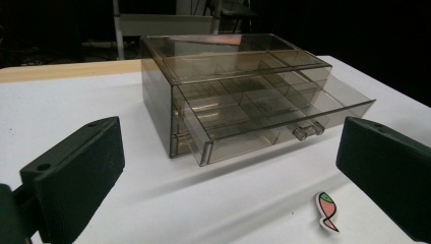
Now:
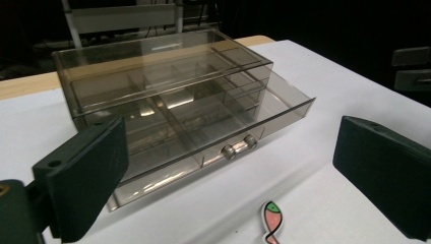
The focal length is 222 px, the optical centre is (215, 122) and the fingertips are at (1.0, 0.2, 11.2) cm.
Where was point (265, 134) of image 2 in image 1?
[326, 127]
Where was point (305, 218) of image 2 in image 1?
[357, 212]
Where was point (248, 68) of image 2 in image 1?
[305, 68]
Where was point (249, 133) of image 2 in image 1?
[317, 120]
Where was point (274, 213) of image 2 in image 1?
[328, 202]
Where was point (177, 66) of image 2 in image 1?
[240, 60]
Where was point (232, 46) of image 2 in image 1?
[289, 49]
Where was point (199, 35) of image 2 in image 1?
[257, 37]
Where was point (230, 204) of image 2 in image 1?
[285, 189]
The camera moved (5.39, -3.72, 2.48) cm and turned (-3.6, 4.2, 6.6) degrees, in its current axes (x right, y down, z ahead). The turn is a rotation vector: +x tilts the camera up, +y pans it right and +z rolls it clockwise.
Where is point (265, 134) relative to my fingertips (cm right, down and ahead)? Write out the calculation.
In image 1: (326, 127)
Lens distortion: small
Without the rotation = (326, 127) rotated by (3.6, -4.2, -6.6) degrees = (306, 102)
Shift in x = 306 − 265 = 41 px
Pixels from centre = 306 − 215 = 91 px
Depth = (focal length × move right − pixels from centre × move ahead) ÷ shift = (222 × 5.39 − 91 × 2.48) ÷ 41 = (1196.58 − 225.68) ÷ 41 = 970.9 ÷ 41 = 23.7 cm
Right of the camera = (x − centre x) × depth ÷ focal length = (265 − 215) × 23.7 ÷ 222 = 5.3 cm
Down from the camera = (y − centre y) × depth ÷ focal length = (134 − 122) × 23.7 ÷ 222 = 1.3 cm
Offset = (right, down, depth) − fingertips = (5.3, 1.3, 23.7) − (1.0, 0.2, 11.2) = (4.3, 1.1, 12.5) cm
Would closing now pinch that exact spot? no
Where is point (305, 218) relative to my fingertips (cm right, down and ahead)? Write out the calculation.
In image 1: (357, 212)
Lens distortion: small
Without the rotation = (357, 212) rotated by (3.6, -4.2, -6.6) degrees = (340, 178)
Shift in y = 178 − 218 = -40 px
Pixels from centre = 178 − 122 = 56 px
Depth = (focal length × move down − pixels from centre × move ahead) ÷ shift = (222 × (-3.72) − 56 × 2.48) ÷ (-40) = (-825.84 − 138.88) ÷ (-40) = -964.72 ÷ (-40) = 24.1 cm
Right of the camera ≈ 9.9 cm
Down from the camera ≈ 10.5 cm
Offset = (right, down, depth) − fingertips = (9.9, 10.5, 24.1) − (1.0, 0.2, 11.2) = (8.9, 10.3, 12.9) cm
Would closing now pinch that exact spot? no
